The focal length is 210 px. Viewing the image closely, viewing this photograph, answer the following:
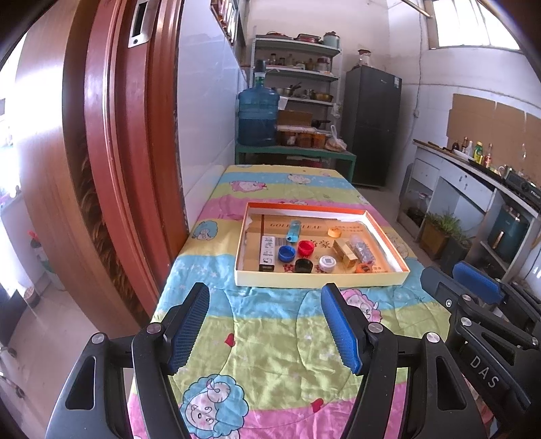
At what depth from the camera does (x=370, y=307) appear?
274 mm

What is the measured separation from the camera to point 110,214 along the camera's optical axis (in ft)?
0.971

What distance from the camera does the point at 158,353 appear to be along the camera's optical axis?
0.201 ft

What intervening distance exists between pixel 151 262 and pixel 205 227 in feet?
0.453

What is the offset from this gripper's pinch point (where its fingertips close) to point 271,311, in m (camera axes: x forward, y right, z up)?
(0.139, 0.007, -0.074)

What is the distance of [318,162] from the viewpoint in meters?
1.961

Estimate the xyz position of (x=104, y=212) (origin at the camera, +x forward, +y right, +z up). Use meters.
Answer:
(0.297, -0.295, 0.034)

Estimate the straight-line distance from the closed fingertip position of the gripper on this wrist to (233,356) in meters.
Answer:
0.141

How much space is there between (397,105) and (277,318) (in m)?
2.591

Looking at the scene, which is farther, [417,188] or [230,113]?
[417,188]

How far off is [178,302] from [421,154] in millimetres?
1770

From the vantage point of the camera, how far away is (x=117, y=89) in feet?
0.622

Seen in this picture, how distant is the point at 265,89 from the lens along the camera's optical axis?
1.073 m

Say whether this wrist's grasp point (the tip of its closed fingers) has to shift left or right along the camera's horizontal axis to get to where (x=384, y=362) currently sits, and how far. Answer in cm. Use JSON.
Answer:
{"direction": "right", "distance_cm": 4.1}

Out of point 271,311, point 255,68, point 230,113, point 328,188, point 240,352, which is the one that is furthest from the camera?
point 255,68

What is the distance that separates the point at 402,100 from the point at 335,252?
8.654 feet

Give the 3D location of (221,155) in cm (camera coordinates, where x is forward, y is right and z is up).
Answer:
(76.6, -17.4, 29.5)

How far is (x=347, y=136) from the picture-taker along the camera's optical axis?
208.1cm

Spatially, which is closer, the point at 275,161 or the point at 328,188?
the point at 328,188

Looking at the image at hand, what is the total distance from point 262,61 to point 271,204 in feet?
3.648

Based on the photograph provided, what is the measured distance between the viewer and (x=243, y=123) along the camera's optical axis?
1190 millimetres

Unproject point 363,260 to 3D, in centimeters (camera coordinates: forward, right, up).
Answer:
(35.2, 17.7, -5.4)

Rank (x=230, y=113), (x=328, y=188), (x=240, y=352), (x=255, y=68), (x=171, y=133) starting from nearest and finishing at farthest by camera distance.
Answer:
1. (x=240, y=352)
2. (x=171, y=133)
3. (x=328, y=188)
4. (x=230, y=113)
5. (x=255, y=68)

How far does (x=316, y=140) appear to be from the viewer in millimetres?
1280

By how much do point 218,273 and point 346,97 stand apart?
2.517 meters

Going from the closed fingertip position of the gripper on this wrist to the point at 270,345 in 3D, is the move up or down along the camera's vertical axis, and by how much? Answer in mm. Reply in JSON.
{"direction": "down", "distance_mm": 103}

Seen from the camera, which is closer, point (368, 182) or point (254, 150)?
point (254, 150)
